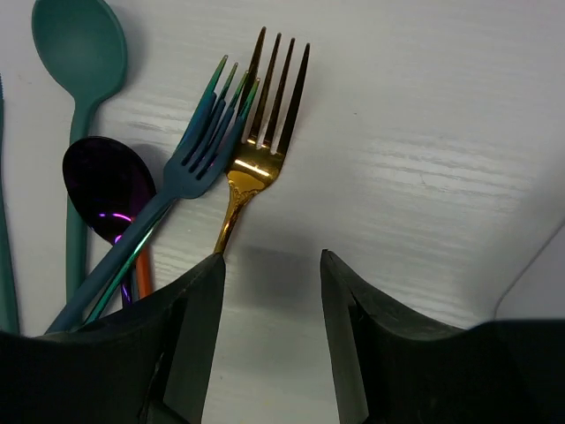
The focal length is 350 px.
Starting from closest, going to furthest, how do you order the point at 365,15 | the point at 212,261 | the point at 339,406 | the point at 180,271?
the point at 339,406
the point at 212,261
the point at 365,15
the point at 180,271

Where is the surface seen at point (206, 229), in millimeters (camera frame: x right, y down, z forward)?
(-38, 7, 169)

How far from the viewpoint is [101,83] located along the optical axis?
0.516 feet

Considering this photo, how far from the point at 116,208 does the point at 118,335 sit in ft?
0.352

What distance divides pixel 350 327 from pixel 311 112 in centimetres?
10.5

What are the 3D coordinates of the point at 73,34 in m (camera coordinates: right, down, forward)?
(-0.093, -0.079, 0.152)

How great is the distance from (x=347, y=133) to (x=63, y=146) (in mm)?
136

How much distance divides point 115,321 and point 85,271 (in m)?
0.118

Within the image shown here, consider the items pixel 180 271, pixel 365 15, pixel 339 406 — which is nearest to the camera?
pixel 339 406

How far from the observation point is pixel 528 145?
0.154m

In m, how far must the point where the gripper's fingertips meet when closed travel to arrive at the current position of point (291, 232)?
0.022

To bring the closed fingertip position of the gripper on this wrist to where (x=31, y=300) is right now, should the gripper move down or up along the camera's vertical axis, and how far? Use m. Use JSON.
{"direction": "down", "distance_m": 0.026}

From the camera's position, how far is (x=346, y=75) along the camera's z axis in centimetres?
15.4

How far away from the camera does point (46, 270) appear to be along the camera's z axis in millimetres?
178

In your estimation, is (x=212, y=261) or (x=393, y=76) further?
(x=393, y=76)

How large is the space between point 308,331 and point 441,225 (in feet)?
0.269

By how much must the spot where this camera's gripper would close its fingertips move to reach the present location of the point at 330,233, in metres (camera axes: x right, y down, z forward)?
(0.027, -0.010, 0.016)

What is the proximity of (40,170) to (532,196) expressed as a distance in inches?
9.21

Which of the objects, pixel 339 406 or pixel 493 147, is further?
pixel 493 147

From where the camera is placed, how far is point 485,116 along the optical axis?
0.153 metres

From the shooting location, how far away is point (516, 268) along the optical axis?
16.2cm

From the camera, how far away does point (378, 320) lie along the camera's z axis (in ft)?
0.251

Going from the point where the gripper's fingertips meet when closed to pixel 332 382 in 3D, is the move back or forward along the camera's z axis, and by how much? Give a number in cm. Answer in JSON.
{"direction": "forward", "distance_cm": 2.8}

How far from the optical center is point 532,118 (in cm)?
15.2

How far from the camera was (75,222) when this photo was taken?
16.9cm

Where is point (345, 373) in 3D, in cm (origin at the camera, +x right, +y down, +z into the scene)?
(1.6, 4.2, 9.2)
